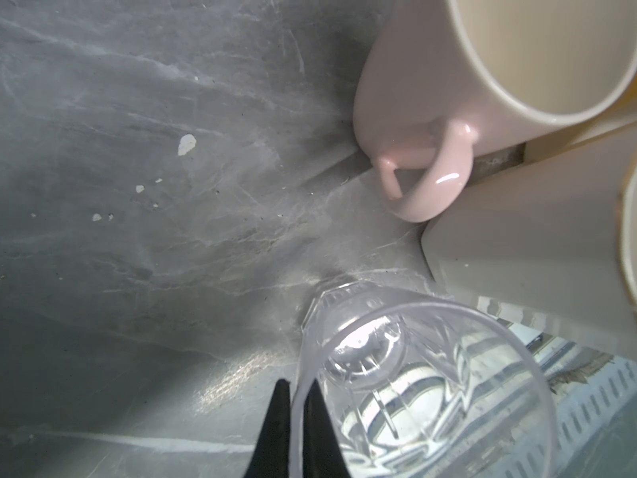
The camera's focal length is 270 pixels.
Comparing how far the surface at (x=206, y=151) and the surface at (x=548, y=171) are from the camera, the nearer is the surface at (x=548, y=171).
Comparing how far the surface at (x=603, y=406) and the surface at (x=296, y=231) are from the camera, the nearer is the surface at (x=296, y=231).
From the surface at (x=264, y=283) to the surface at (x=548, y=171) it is 0.146 metres.
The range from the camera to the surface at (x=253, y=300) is 0.164 metres.
